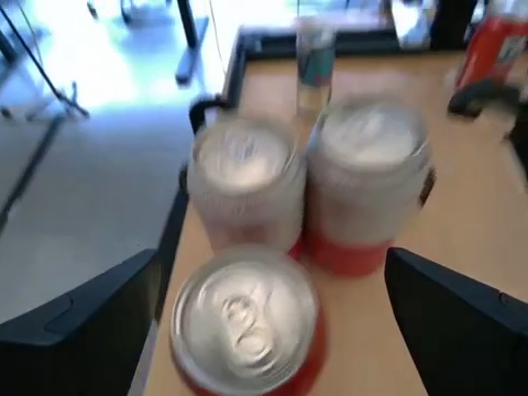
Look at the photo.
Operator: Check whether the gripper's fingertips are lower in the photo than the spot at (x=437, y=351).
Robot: No.
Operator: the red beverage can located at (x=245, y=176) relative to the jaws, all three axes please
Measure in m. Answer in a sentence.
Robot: Relative to the gripper's fingertips, the red beverage can located at (x=245, y=176) is positioned 0.003 m to the left, 0.008 m up and 0.069 m forward.
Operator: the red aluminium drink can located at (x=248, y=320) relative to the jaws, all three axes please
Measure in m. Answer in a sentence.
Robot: Relative to the gripper's fingertips, the red aluminium drink can located at (x=248, y=320) is positioned 0.004 m to the left, 0.031 m down and 0.013 m forward.
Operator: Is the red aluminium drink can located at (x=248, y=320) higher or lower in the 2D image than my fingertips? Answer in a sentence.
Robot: In the 2D image, the red aluminium drink can located at (x=248, y=320) appears lower than the fingertips.
